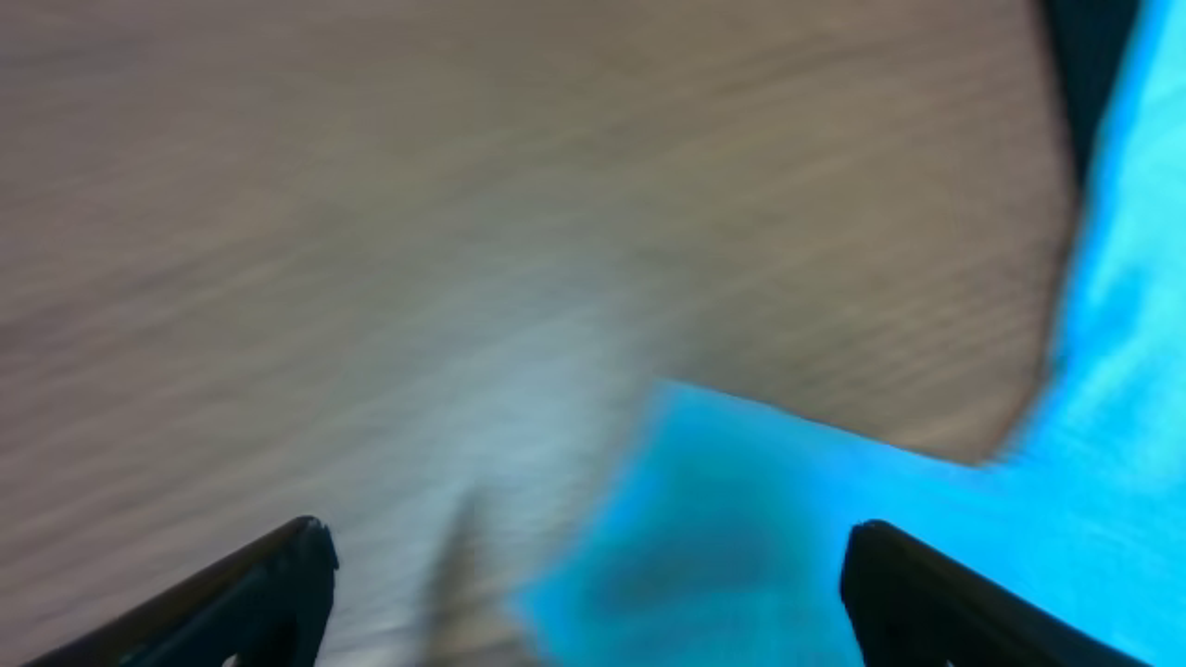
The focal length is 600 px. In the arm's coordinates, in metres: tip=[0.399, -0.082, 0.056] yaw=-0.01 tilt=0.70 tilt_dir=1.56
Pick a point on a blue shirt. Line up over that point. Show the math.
Blue shirt: at (742, 519)
Spot straight below the gripper: (586, 530)
Offset right in the image ≈ 0.041 m
Offset up in the image ≈ 0.003 m
Image right, in the arm's axes = (cos(yaw), sin(yaw)) = (cos(-0.01), sin(-0.01)) = (1.000, -0.010)
Image up, in the arm's axes = (-sin(yaw), cos(yaw)) = (0.010, 1.000)
Move = offset right × image right + offset up × image up = 0.041 × (1.000, -0.010) + 0.003 × (0.010, 1.000) = (0.041, 0.003) m
Goal = tip + move = (0.399, -0.082) + (0.041, 0.003) = (0.440, -0.079) m
Length of the move = √(0.041² + 0.003²) = 0.041 m
Lined up before the move (within 0.02 m)? 0.041 ≥ 0.02, so no
